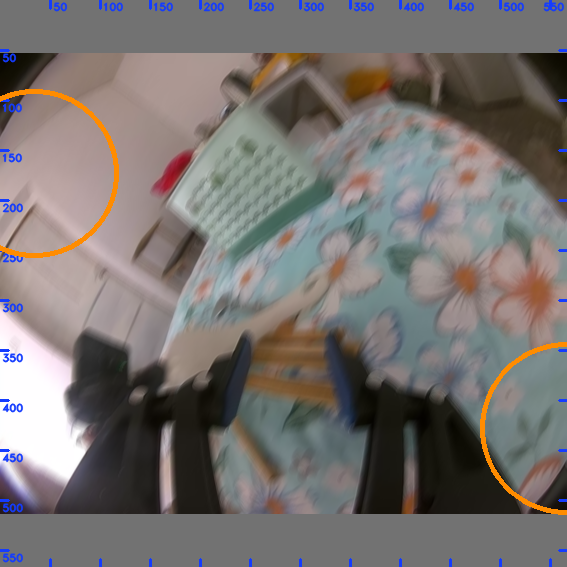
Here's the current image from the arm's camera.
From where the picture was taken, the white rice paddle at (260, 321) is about 16.3 cm away.
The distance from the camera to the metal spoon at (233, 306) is 23.7 cm.
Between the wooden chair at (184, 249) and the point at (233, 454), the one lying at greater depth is the wooden chair at (184, 249).
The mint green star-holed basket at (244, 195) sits 23.2 cm from the camera.
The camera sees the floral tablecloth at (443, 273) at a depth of 10.4 cm.
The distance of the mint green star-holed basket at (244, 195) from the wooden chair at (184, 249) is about 127.6 cm.
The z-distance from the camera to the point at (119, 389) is 13.8 cm.
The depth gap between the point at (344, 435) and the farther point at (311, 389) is 3.0 cm.
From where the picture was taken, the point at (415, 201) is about 14.3 cm away.
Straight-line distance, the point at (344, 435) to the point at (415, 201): 16.9 cm.
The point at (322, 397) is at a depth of 10.8 cm.
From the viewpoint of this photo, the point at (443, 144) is 15.4 cm away.
